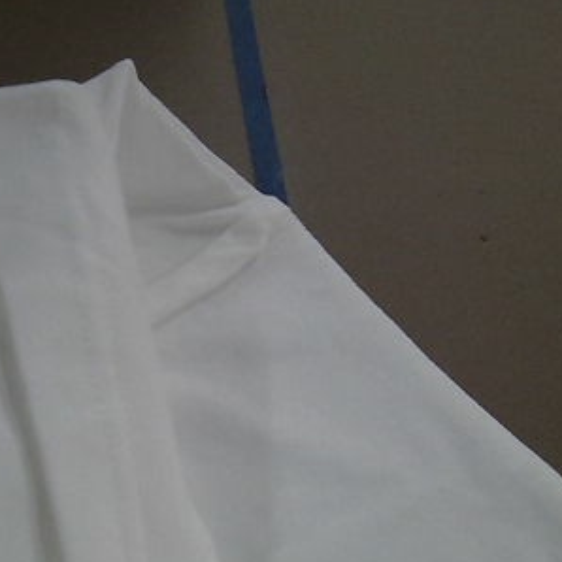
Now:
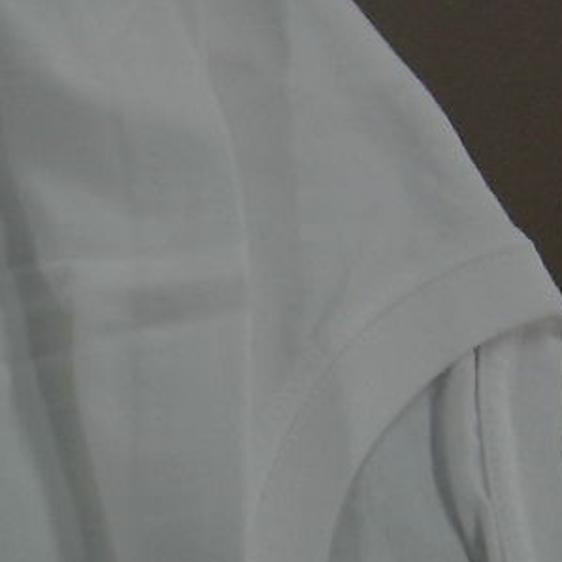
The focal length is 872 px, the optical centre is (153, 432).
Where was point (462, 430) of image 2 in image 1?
out of view
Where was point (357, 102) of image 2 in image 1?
[498, 495]
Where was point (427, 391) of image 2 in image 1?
out of view
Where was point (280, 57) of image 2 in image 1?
[422, 465]
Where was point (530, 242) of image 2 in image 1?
out of view
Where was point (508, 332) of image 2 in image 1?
out of view
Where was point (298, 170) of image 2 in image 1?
out of view
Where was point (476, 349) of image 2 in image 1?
out of view
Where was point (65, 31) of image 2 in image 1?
[236, 481]
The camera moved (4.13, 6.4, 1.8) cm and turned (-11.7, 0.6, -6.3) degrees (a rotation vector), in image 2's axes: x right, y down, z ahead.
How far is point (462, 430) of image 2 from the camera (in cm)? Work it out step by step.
Same point in image 1: out of view, so can't triangulate
Estimated depth ≈ 21.0 cm
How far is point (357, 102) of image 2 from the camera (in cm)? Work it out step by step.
Same point in image 1: (498, 495)
Lens distortion: small
With the camera's turn undone = (498, 495) rotated by (11.7, -0.6, 6.3) degrees = (489, 354)
Parallax in y = 354 − 102 = 252 px
Pixels from centre = 354 − 432 = -78 px
Depth = (focal length × move down − pixels from centre × move ahead) ÷ parallax = (872 × 6.4 − (-78) × 1.8) ÷ 252 = (5580.8 − (-140.4)) ÷ 252 = 5721.2 ÷ 252 = 22.7 cm
